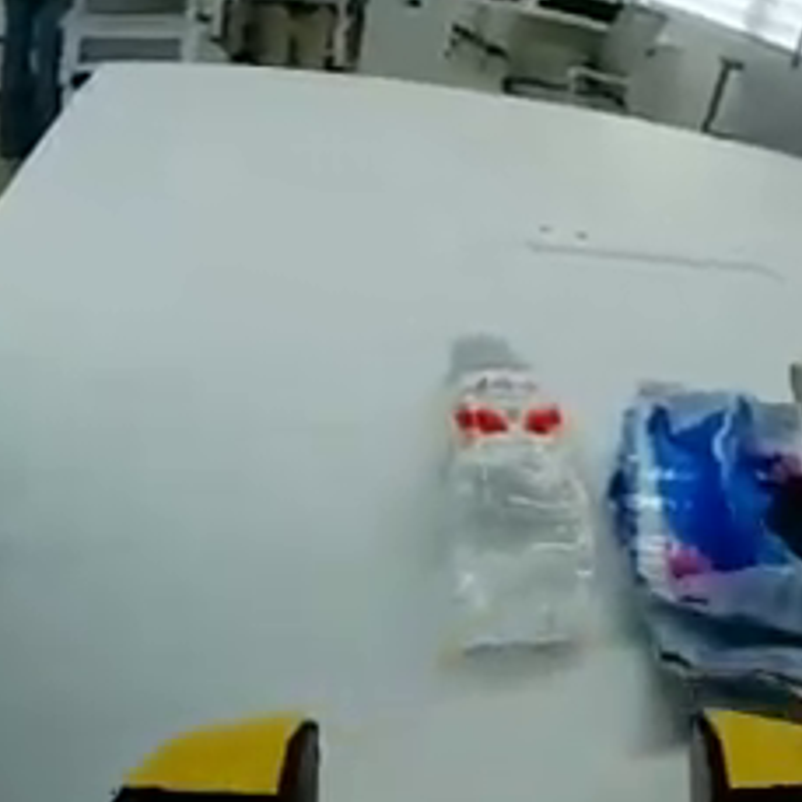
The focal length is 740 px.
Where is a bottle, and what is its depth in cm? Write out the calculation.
Position in the image: (506, 502)
Opposite edges: (454, 512), (587, 506)
Apparent span = sqrt((587 - 454)**2 + (512 - 506)**2) = 133 px
Physical span ~ 5.4 cm
Distance from the camera = focal length * physical span / apparent span = 740 * 5.4 / 133 = 30.0 cm
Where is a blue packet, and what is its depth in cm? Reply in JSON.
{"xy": [719, 555], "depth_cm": 31.3}
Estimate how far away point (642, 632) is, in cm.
30.3
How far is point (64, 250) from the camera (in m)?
0.447
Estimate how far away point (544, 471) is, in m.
0.298
